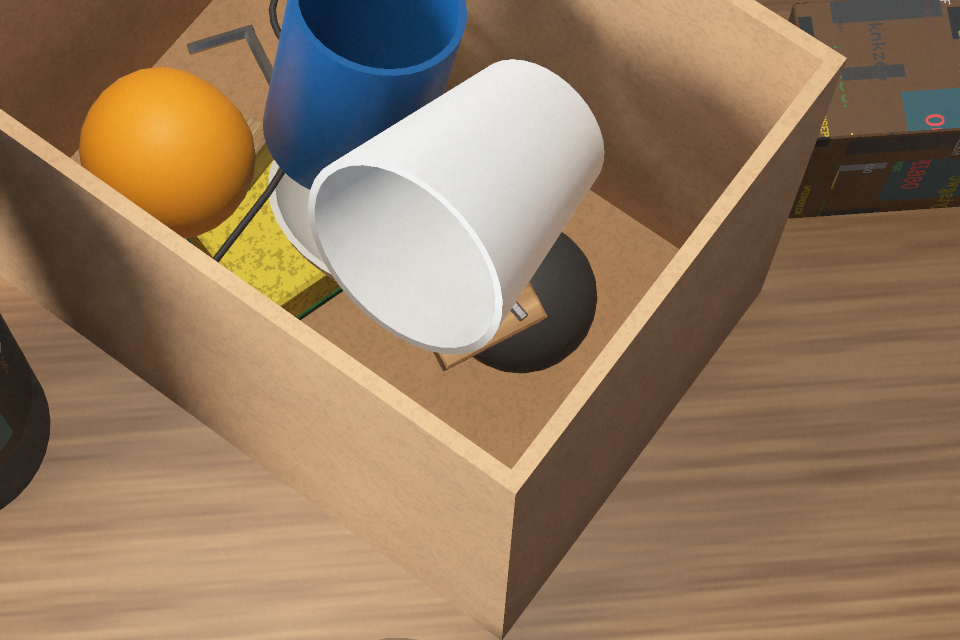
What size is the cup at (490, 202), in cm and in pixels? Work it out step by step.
Actual size ~ 11.0 cm
Edge pixels: (346, 292), (601, 134)
Size in pixels = sqrt((601 - 346)**2 + (292 - 134)**2) = 300 px
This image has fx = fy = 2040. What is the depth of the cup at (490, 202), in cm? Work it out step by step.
Distance from the camera = focal length * actual size / size in pixels = 2040 * 11.0 / 300 = 74.8 cm
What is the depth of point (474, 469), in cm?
67.1
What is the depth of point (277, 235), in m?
0.897
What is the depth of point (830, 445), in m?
0.901
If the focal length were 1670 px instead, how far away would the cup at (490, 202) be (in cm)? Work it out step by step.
Distance from the camera = focal length * actual size / size in pixels = 1670 * 11.0 / 300 = 61.2 cm
